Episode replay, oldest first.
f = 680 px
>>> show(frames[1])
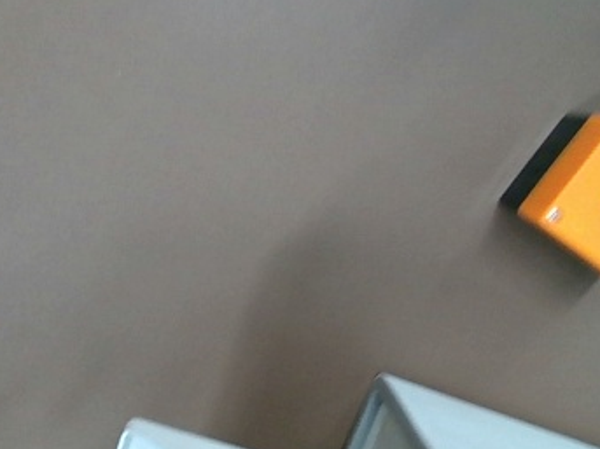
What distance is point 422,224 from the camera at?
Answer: Roughly 45.0 cm
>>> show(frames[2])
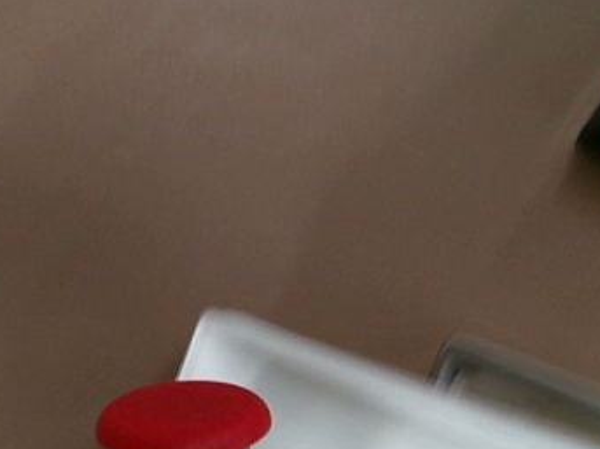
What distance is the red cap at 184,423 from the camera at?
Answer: Roughly 14.0 cm
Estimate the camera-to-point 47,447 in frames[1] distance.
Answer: Roughly 45.2 cm
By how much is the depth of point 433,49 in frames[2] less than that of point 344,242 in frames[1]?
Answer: 5.9 cm
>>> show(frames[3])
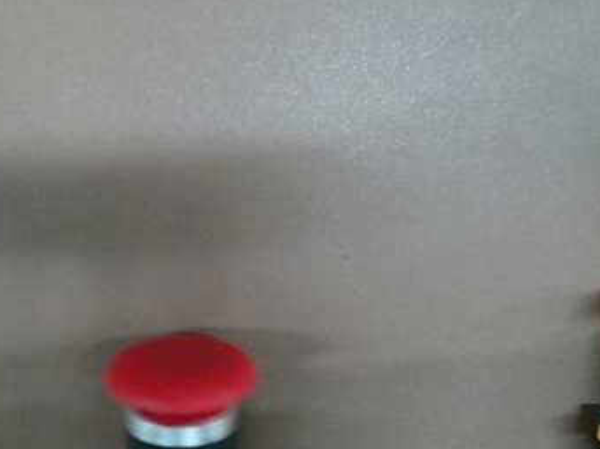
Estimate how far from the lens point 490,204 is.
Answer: Roughly 18.8 cm
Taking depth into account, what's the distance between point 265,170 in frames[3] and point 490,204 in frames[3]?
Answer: Roughly 6.2 cm
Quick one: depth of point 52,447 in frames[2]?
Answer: Roughly 35.6 cm
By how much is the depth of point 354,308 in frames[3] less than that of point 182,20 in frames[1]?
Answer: 22.1 cm
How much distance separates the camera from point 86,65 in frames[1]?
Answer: Roughly 40.8 cm
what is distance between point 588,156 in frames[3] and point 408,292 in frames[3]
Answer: Roughly 6.0 cm
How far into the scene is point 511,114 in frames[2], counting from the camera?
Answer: Roughly 39.8 cm
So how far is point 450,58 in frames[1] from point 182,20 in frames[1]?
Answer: Roughly 16.6 cm
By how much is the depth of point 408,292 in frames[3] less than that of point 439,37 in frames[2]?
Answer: 19.9 cm
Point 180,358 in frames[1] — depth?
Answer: Roughly 45.0 cm
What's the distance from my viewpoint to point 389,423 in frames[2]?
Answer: Roughly 26.8 cm
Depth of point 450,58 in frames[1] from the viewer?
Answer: Roughly 43.2 cm
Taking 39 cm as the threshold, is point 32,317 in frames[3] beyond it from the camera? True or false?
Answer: False
